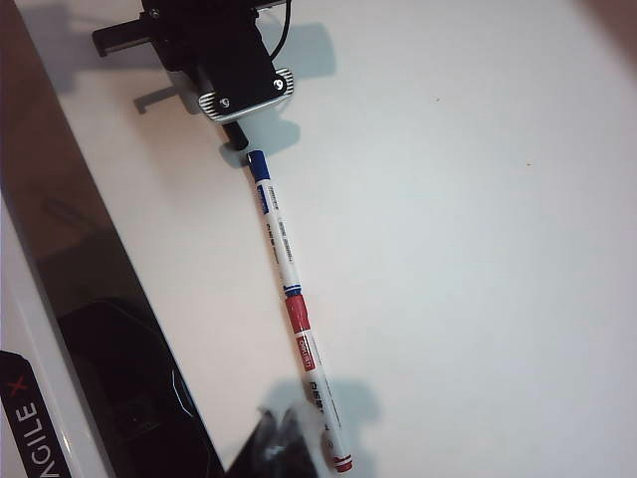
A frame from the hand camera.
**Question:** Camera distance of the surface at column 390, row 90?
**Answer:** 49.1 cm

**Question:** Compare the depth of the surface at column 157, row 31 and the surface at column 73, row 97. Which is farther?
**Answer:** the surface at column 73, row 97

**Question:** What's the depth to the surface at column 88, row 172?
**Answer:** 42.4 cm

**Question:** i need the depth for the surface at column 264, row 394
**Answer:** 38.2 cm

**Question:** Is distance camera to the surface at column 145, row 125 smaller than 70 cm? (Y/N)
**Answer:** Y

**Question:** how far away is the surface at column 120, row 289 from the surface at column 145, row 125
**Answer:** 15.8 cm

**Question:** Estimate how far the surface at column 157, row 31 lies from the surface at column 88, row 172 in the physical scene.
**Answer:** 15.0 cm

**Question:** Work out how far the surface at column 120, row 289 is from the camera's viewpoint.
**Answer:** 41.2 cm

